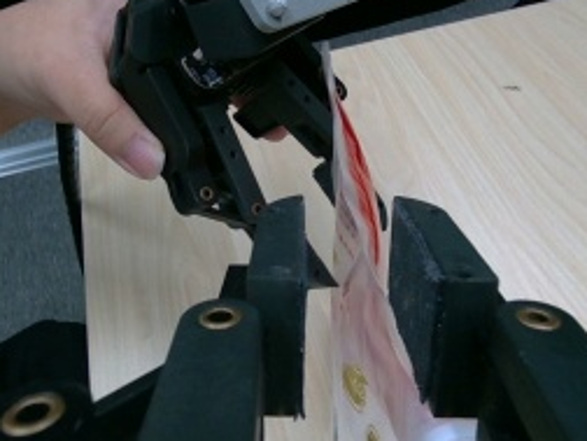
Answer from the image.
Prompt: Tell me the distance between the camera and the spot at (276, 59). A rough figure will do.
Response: ~0.22 metres.

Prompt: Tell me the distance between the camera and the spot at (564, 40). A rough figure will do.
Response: ~0.47 metres.

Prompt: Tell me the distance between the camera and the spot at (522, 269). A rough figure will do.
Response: ~0.34 metres.

